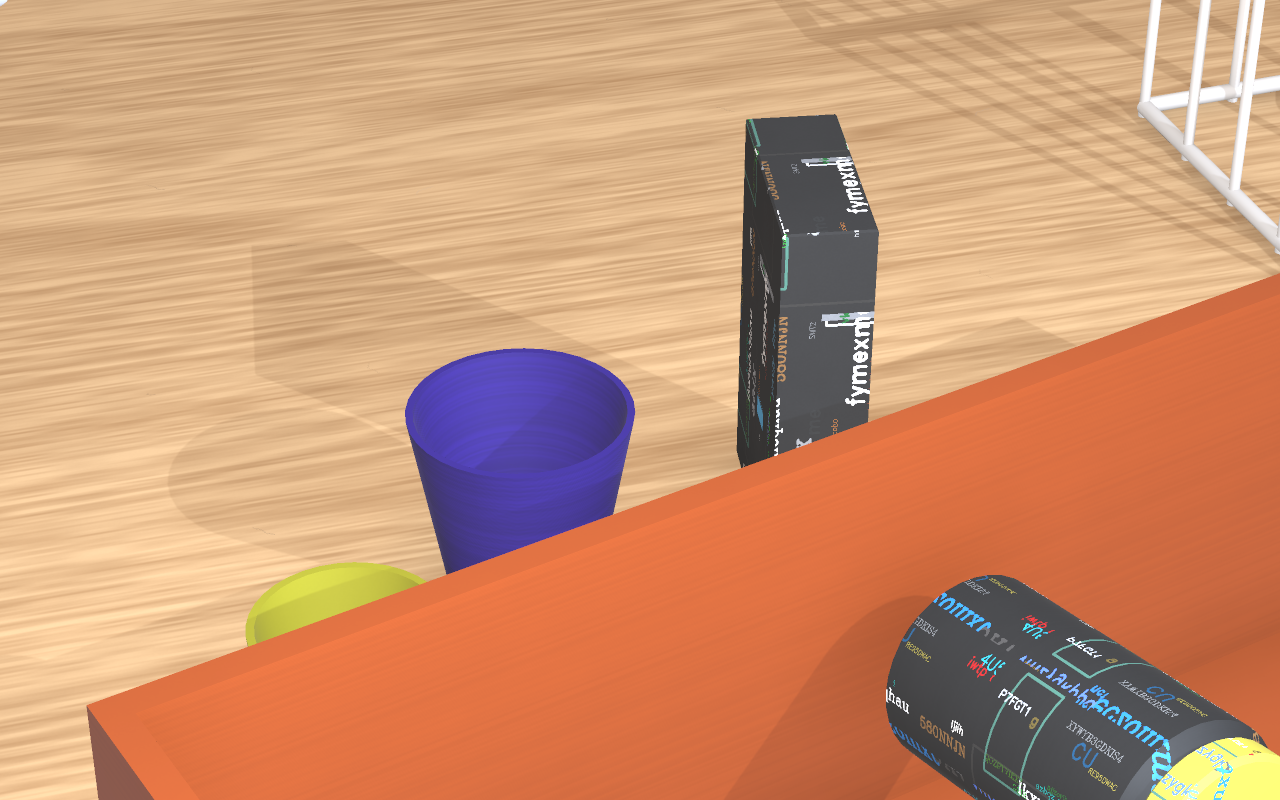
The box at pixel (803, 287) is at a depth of 3.7 feet.
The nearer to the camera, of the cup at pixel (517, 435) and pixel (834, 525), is pixel (834, 525).
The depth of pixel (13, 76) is 5.2 feet.
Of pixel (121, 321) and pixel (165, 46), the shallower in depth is pixel (121, 321).
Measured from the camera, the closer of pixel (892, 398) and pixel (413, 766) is pixel (413, 766).
